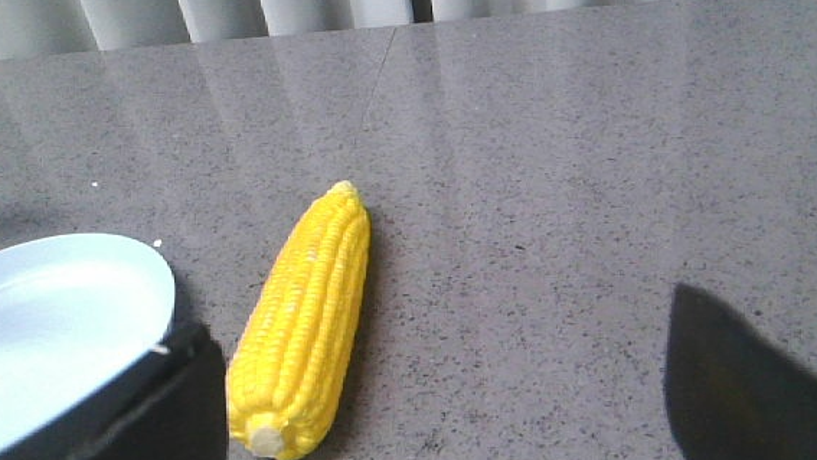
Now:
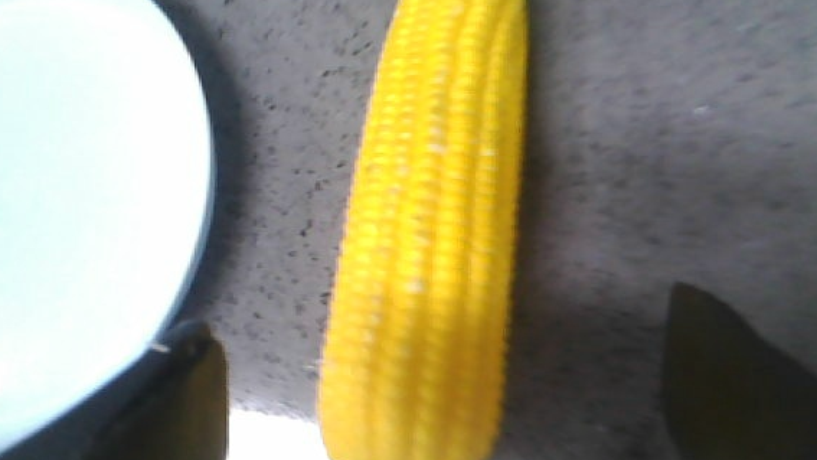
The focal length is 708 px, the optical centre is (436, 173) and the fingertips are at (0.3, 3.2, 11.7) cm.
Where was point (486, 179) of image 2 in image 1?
[337, 276]
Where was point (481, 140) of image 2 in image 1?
[336, 261]
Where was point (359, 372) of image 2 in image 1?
[254, 347]
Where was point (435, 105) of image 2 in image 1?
[312, 244]
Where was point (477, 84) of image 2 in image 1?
[337, 239]
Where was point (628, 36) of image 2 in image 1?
[430, 252]
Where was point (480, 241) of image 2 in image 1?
[330, 300]
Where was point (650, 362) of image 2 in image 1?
[439, 396]
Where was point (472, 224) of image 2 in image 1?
[326, 292]
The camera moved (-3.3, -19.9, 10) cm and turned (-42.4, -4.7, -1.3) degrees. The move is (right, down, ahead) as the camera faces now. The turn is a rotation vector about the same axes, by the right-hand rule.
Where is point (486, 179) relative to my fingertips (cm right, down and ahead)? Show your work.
In image 1: (337, 276)
Lens distortion: small
Without the rotation = (337, 276) rotated by (42.4, 4.7, 1.3) degrees = (389, -308)
Disparity in y = -308 - 179 = -487 px
Pixels from centre = -308 - 173 = -481 px
Depth = (focal length * move down - pixels from centre * move ahead) / disparity = (708 * (-19.9) - (-481) * 10) / (-487) = (-14089.2 - (-4810)) / (-487) = -9279.2 / (-487) = 19.1 cm
Right of the camera = (x - centre x) * depth / focal length = (486 - 436) * 19.1 / 708 = 1.3 cm
Down from the camera = (y - centre y) * depth / focal length = (179 - 173) * 19.1 / 708 = 0.2 cm
Offset = (right, down, depth) - fingertips = (1.3, 0.2, 19.1) - (0.3, 3.2, 11.7) = (1.0, -3.0, 7.4) cm
Between the fingers? no
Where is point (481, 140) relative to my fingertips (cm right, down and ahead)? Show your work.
In image 1: (336, 261)
Lens distortion: small
Without the rotation = (336, 261) rotated by (42.4, 4.7, 1.3) degrees = (387, -329)
Disparity in y = -329 - 140 = -469 px
Pixels from centre = -329 - 173 = -502 px
Depth = (focal length * move down - pixels from centre * move ahead) / disparity = (708 * (-19.9) - (-502) * 10) / (-469) = (-14089.2 - (-5020)) / (-469) = -9069.2 / (-469) = 19.3 cm
Right of the camera = (x - centre x) * depth / focal length = (481 - 436) * 19.3 / 708 = 1.2 cm
Down from the camera = (y - centre y) * depth / focal length = (140 - 173) * 19.3 / 708 = -0.9 cm
Offset = (right, down, depth) - fingertips = (1.2, -0.9, 19.3) - (0.3, 3.2, 11.7) = (0.9, -4.1, 7.6) cm
Between the fingers? no
